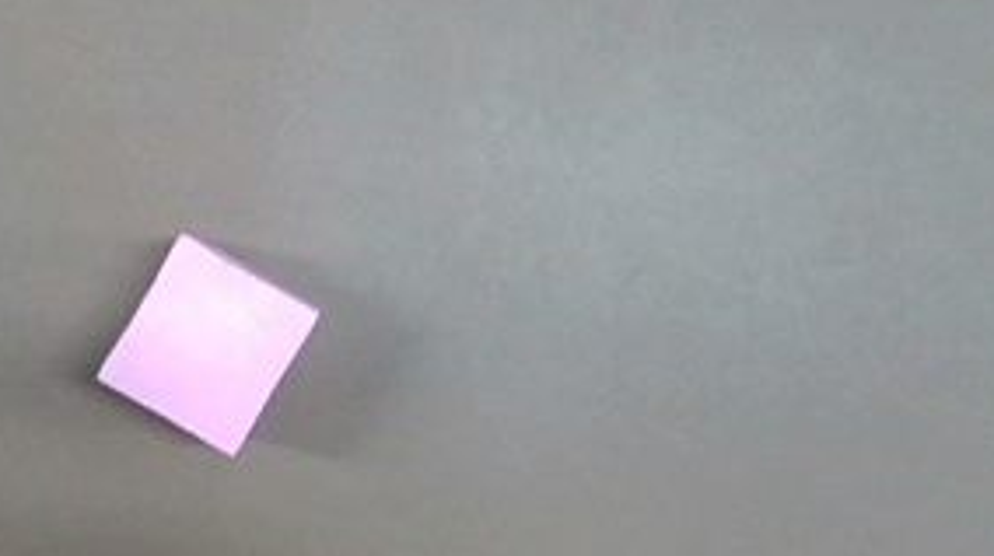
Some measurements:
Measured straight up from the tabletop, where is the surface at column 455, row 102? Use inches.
0.0 in

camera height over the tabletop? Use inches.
21.8 in

